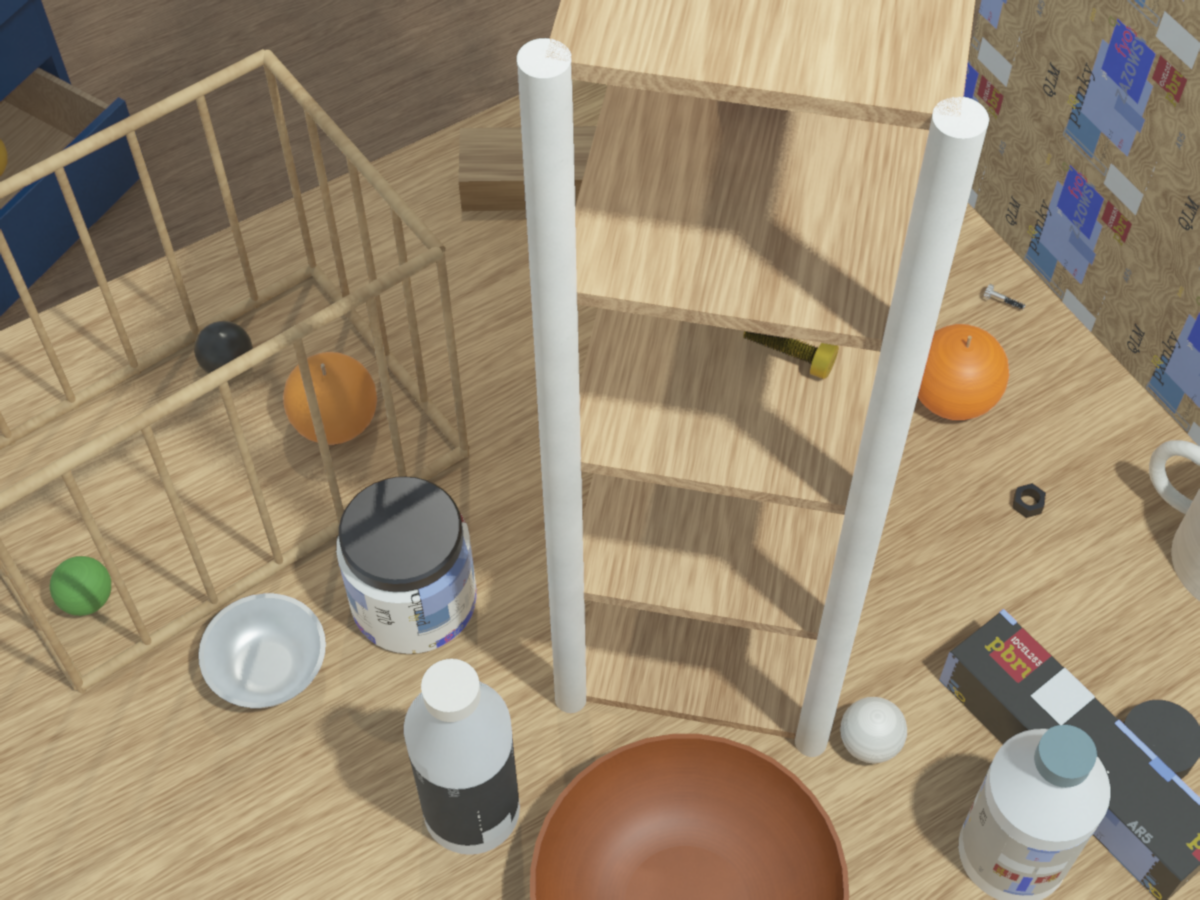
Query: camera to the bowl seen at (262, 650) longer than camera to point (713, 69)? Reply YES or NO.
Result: YES.
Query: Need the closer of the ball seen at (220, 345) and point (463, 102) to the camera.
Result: The ball seen at (220, 345).
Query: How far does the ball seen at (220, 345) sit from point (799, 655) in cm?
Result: 44.2 centimetres.
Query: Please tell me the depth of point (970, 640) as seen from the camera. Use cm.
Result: 110.0 centimetres.
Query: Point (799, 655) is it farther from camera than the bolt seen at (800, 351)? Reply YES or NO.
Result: YES.
